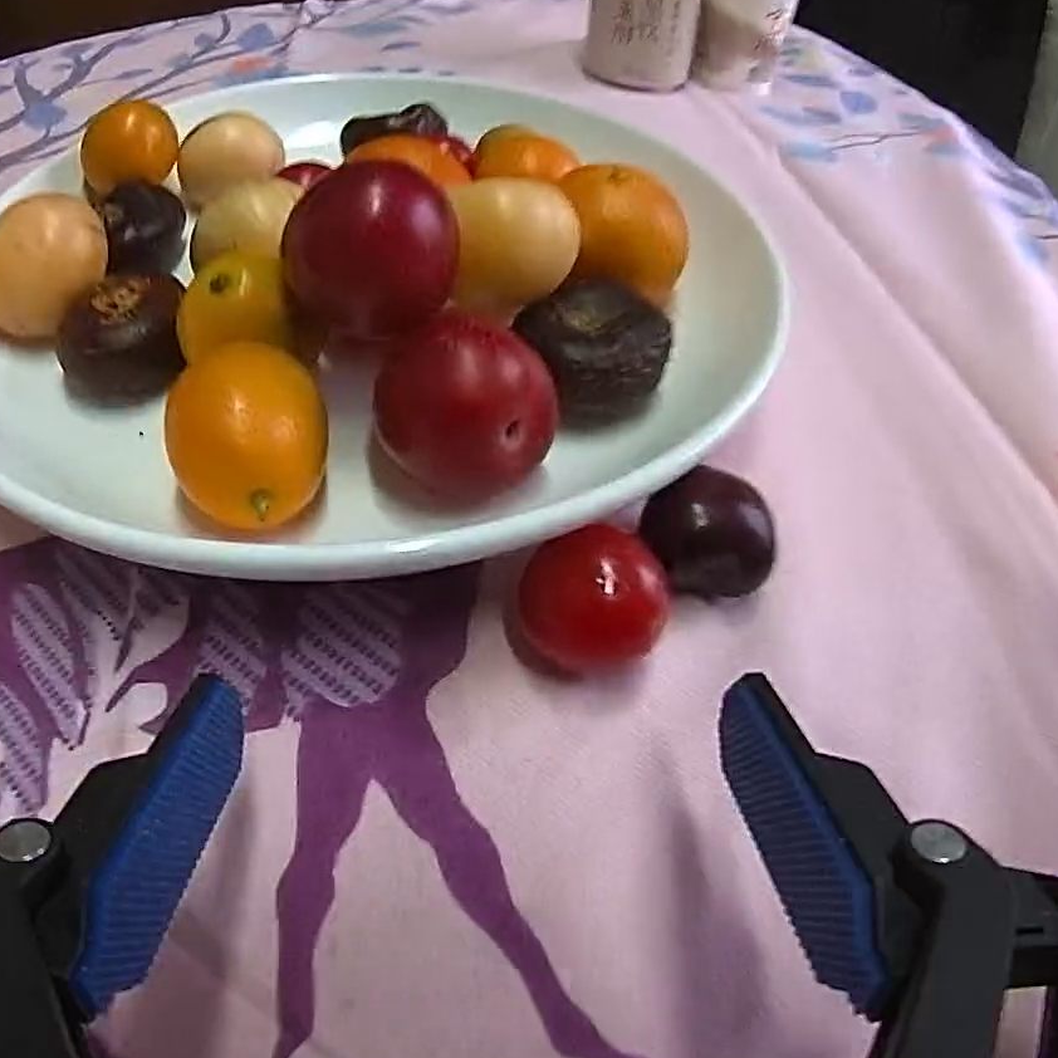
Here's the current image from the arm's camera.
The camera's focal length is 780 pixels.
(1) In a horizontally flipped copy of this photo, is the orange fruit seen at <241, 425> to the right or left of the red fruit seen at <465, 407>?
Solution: right
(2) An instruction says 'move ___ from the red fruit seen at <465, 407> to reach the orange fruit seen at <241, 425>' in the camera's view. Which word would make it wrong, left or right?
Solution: right
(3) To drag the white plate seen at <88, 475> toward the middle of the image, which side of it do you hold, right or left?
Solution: right
